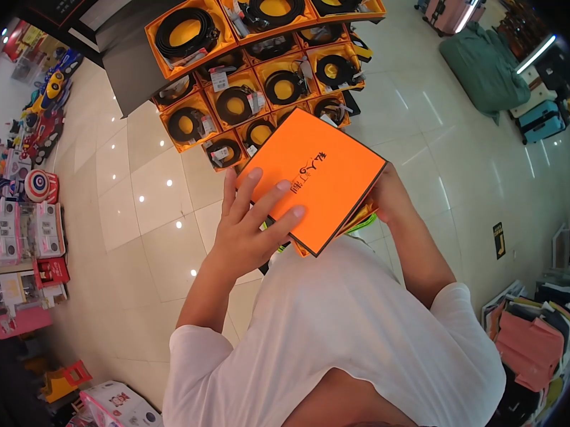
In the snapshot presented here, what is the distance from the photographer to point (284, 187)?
25.4 centimetres

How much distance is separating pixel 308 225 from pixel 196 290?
213 millimetres

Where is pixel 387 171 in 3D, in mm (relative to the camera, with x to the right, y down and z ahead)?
(156, -65, 302)

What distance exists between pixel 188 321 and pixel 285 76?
25.95 inches

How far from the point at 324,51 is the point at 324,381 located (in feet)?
2.430

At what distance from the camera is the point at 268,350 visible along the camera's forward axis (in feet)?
0.731

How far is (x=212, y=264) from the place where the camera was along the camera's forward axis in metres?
0.297

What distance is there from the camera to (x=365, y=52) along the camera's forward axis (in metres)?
0.797

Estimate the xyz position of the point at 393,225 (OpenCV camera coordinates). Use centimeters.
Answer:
(17.3, 1.7, 31.8)

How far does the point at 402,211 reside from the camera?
29.0cm

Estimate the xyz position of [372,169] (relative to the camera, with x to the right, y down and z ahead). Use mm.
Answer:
(107, -55, 249)

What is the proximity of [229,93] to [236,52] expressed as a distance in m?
0.129

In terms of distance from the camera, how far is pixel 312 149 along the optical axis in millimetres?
268

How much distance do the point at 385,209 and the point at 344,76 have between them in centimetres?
49.8

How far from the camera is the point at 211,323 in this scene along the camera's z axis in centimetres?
34.8

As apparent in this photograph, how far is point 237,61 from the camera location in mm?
499

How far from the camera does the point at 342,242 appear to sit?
398mm
